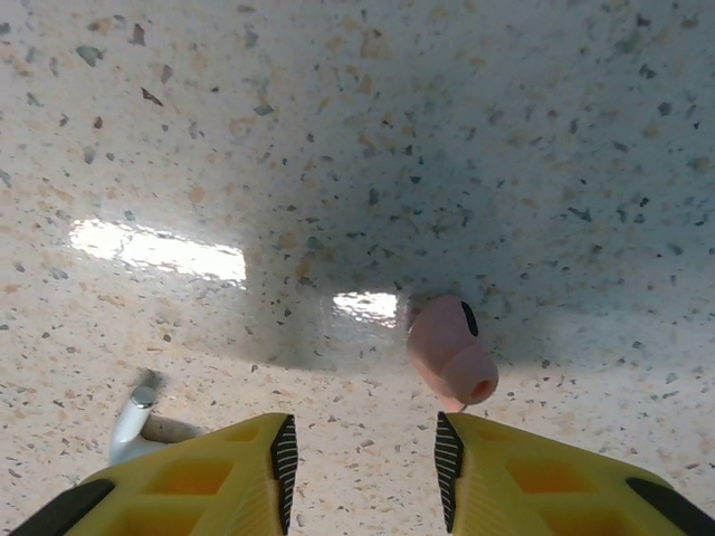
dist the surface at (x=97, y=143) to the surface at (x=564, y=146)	4 in
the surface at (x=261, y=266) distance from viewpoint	4 in
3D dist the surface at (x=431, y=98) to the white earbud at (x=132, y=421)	4 in
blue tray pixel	Not visible
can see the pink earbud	YES
